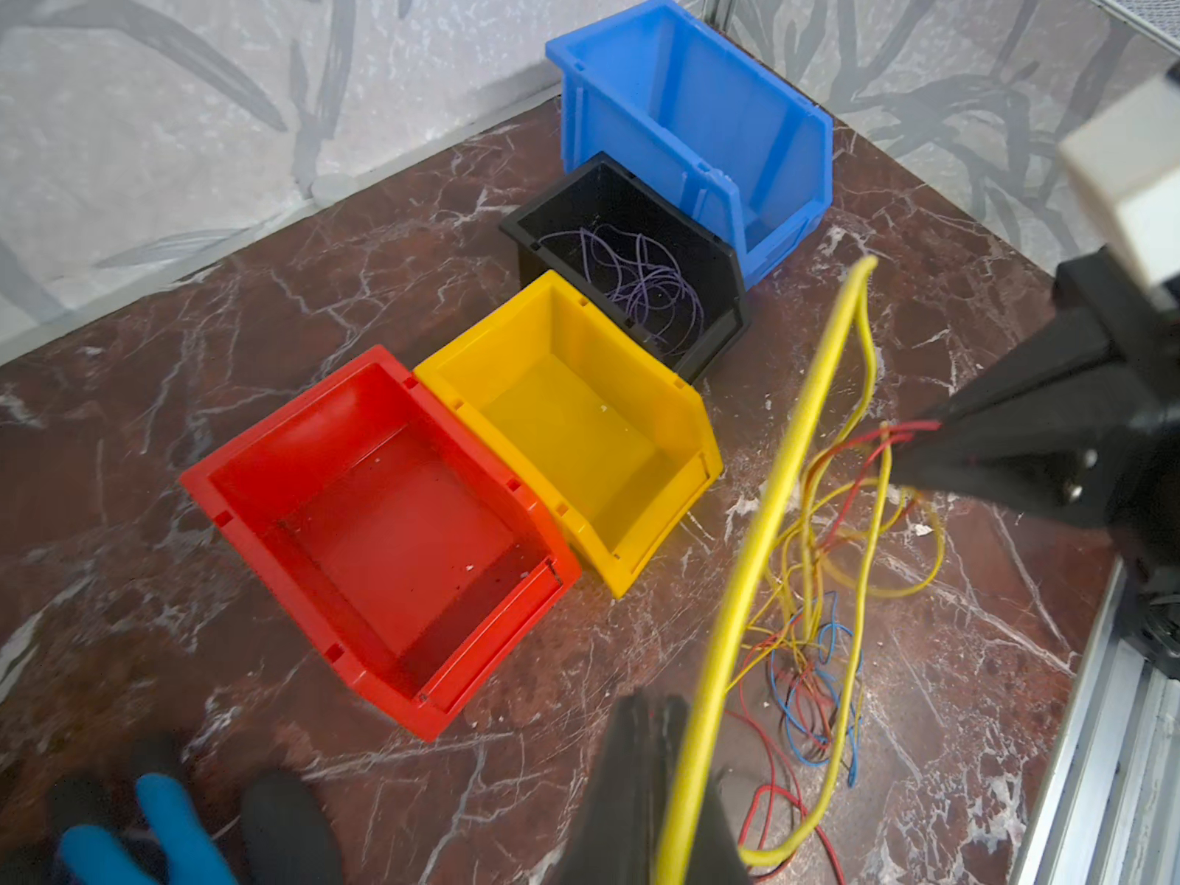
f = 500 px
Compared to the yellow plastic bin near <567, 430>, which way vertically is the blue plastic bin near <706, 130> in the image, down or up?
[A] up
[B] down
[A]
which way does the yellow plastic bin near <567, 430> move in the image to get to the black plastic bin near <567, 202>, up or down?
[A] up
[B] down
[A]
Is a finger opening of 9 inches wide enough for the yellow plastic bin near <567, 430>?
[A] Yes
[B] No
[A]
